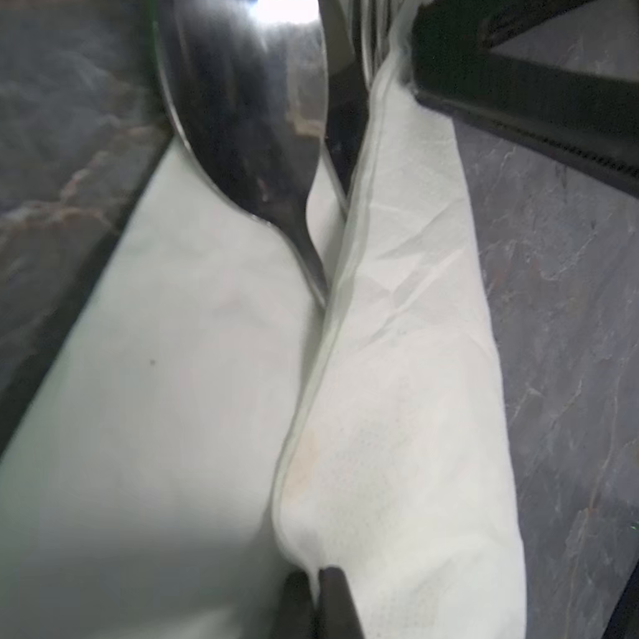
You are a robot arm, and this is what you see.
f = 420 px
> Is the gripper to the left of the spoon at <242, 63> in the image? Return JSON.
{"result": false}
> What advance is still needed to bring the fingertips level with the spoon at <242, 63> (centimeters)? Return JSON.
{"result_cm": 3.0}
